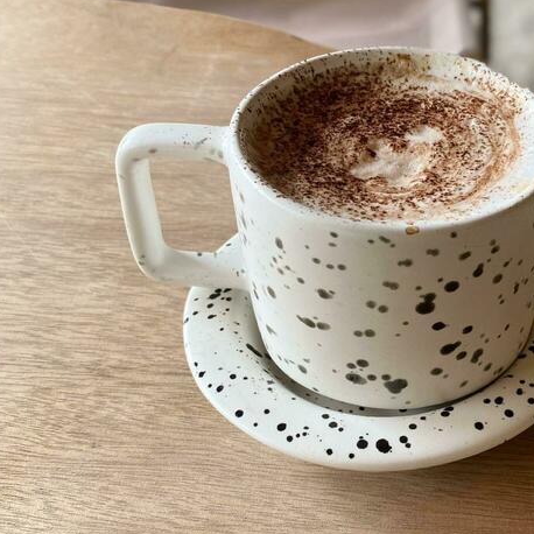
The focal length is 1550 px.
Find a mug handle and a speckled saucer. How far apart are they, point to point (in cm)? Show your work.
Mug handle: at (149, 215), depth: about 50.4 cm
Speckled saucer: at (362, 427), depth: about 47.6 cm
Offset across the image: about 9.7 cm
Depth offset = 50.4 - 47.6 = 2.8 cm
Straight-line distance = sqrt(offset across the image^2 + depth offset^2) = sqrt(9.7^2 + 2.8^2) = 10.1 cm
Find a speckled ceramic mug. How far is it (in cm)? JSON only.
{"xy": [362, 266], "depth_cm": 44.9}
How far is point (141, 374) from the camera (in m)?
0.524
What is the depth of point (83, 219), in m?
0.589
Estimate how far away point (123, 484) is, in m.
0.488
